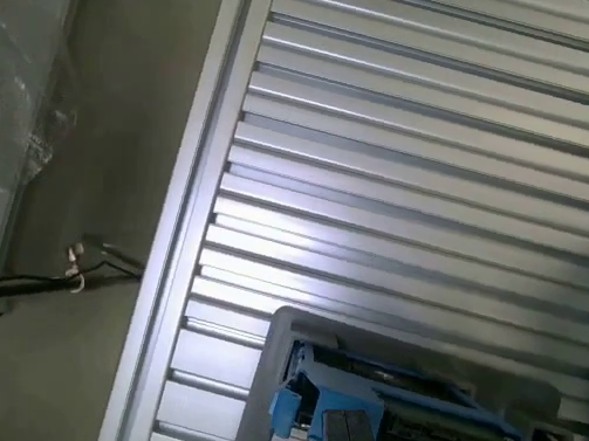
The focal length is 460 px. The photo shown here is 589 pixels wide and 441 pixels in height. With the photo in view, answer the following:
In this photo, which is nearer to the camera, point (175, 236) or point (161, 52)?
point (175, 236)

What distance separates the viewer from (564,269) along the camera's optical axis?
1.082ft

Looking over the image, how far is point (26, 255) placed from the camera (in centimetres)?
121.6

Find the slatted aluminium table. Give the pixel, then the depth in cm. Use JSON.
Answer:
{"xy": [425, 172], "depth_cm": 34.1}

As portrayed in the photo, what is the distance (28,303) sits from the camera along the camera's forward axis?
1.207 meters

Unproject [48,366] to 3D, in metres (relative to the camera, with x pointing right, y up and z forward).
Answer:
(-0.639, -0.380, 1.187)

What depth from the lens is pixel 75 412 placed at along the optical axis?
1169 mm

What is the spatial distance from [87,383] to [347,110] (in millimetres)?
1127

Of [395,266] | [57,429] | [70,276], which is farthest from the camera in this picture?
[57,429]

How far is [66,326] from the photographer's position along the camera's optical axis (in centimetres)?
119.6

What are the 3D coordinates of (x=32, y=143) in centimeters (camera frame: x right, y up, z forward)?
(-61.6, 18.1, 110.4)

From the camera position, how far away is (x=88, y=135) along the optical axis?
1.243 meters

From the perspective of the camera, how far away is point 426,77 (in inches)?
13.71

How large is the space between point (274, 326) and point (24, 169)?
1.013 meters

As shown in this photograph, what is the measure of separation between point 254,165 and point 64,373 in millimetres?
1099

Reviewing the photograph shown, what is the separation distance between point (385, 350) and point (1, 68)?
112.9cm

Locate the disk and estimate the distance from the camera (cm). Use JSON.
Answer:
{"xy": [425, 410], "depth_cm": 19.8}

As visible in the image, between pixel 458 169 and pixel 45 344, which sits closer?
pixel 458 169

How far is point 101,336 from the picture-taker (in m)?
1.189
